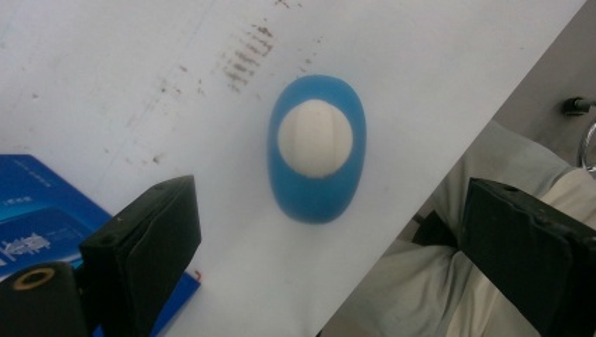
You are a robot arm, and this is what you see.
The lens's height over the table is 32.2 centimeters.
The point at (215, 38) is 0.0 centimeters above the table.
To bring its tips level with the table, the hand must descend 20.9 centimeters.
